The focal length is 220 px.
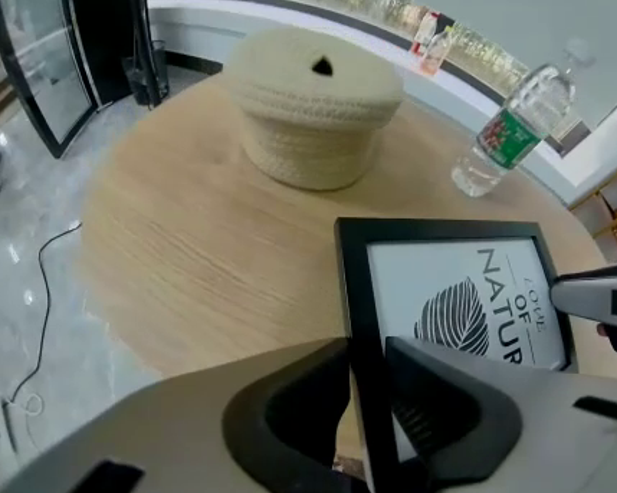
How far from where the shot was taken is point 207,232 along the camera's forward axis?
19.6cm

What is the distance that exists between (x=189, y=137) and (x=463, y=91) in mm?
1143

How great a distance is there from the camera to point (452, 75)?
0.789m

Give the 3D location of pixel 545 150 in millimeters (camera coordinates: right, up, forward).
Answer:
(1220, 517, 646)

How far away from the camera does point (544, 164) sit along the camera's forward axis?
0.622 meters

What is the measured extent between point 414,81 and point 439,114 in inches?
7.64

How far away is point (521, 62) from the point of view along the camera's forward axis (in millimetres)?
483

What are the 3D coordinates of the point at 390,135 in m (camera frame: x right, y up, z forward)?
(0.117, 0.169, 0.287)

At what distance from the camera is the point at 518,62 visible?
497mm

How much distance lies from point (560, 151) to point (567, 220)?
112.7cm

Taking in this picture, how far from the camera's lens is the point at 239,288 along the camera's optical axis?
7.01 inches

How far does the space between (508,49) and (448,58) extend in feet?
1.176

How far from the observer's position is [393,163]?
0.258 metres

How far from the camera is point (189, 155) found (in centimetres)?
23.3

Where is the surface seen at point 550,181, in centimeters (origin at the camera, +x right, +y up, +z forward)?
(123.0, 33.5, 65.7)

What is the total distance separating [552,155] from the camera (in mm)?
647
